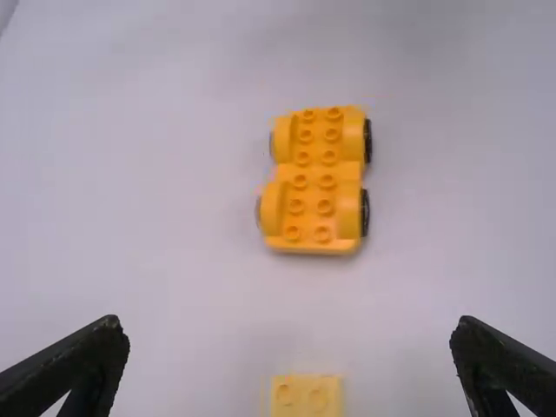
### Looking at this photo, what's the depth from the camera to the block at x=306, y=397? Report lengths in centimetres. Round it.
Around 15 centimetres.

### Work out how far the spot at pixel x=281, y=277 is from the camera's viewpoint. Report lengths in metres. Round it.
Around 0.20 metres.

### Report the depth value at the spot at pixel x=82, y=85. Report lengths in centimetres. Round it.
Around 34 centimetres.

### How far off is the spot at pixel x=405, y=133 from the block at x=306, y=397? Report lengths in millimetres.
Around 165 millimetres.

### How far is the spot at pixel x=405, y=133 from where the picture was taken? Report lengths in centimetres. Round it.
Around 22 centimetres.

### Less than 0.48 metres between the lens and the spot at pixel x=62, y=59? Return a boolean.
True

